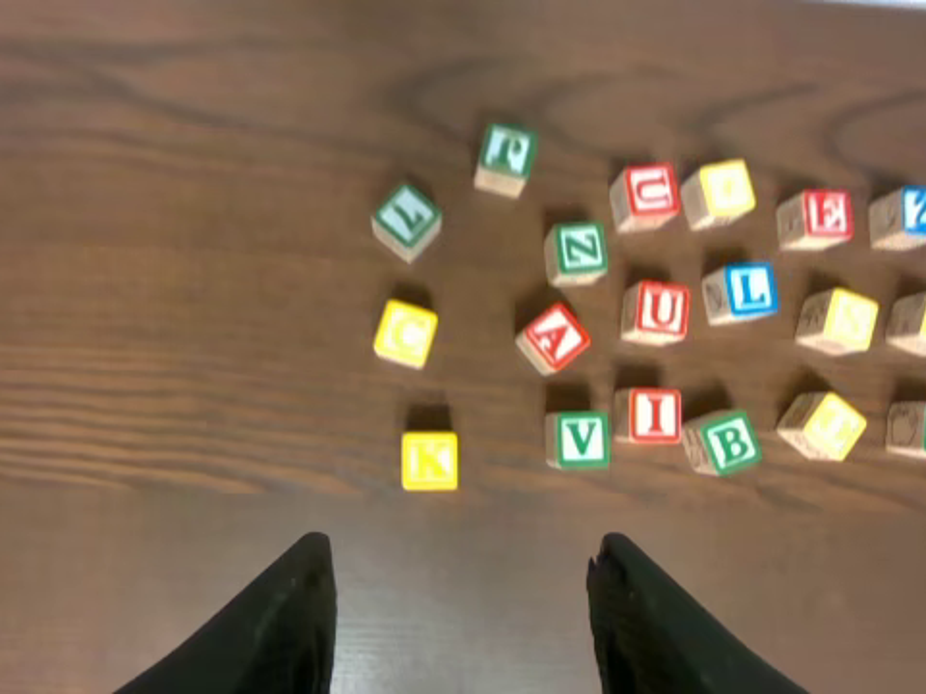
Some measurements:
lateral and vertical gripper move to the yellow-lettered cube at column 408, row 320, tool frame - left 2.8 cm; down 6.9 cm
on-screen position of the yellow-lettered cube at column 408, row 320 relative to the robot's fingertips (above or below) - above
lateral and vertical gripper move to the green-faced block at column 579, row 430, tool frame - right 6.9 cm; down 12.4 cm
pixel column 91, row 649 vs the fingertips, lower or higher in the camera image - lower
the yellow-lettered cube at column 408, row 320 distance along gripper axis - 25.3 cm
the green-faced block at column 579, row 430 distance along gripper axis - 22.6 cm
